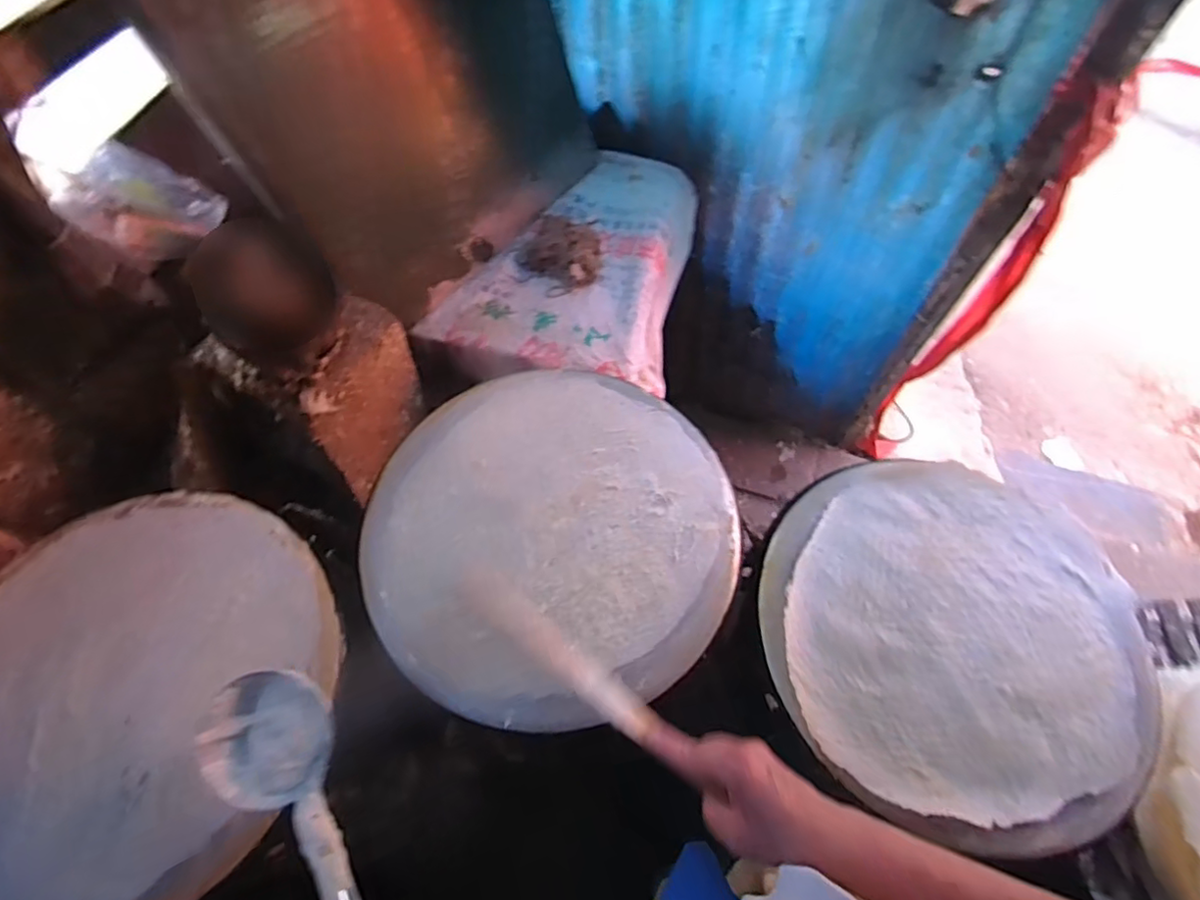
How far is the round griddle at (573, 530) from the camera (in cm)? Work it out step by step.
Opposite edges: (358, 552), (742, 552)
Physical size: about 39.0 cm
Size in the image = 742 - 358 = 384 px
Focal length: about 600 px
Distance from the camera = focal length * physical size / size in the image = 600 * 39.0 / 384 = 60.9 cm
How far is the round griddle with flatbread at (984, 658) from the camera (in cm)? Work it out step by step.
Opposite edges: (764, 658), (1153, 661)
Physical size: about 38.7 cm
Size in the image = sqrt((1153 - 764)^2 + (661 - 658)^2) = 389 px
Distance from the camera = focal length * physical size / size in the image = 600 * 38.7 / 389 = 59.7 cm
